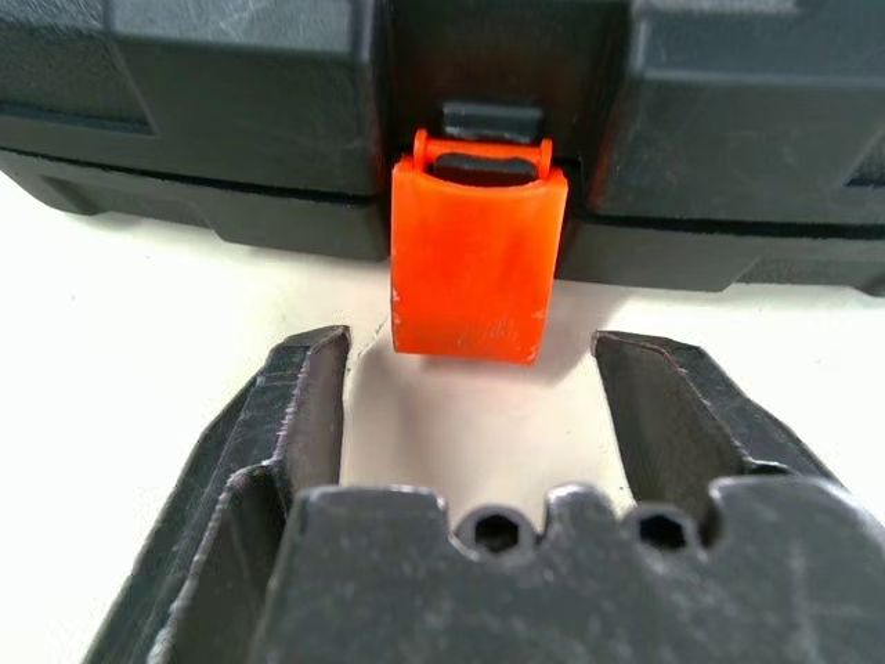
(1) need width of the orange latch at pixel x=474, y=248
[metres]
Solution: 0.026
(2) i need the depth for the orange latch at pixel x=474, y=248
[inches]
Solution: 3.4
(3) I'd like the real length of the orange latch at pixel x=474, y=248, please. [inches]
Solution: 1.5
